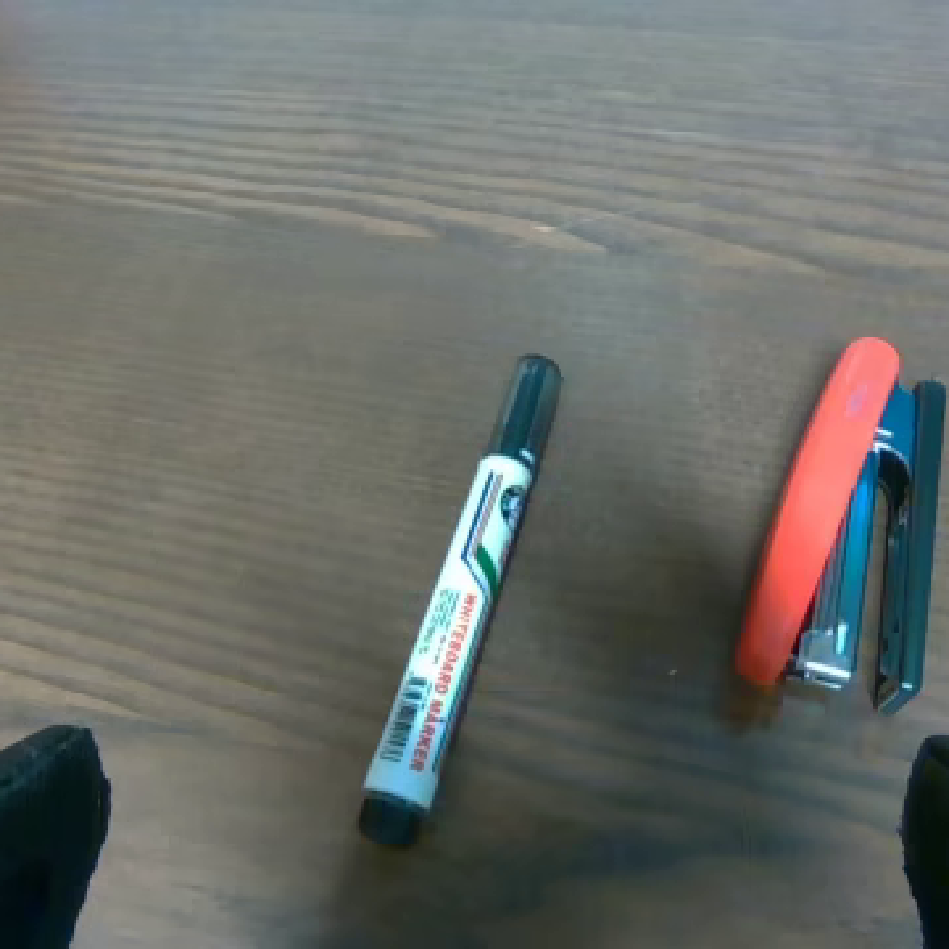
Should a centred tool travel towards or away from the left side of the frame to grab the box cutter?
Away from.
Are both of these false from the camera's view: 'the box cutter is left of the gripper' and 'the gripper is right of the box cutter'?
Yes.
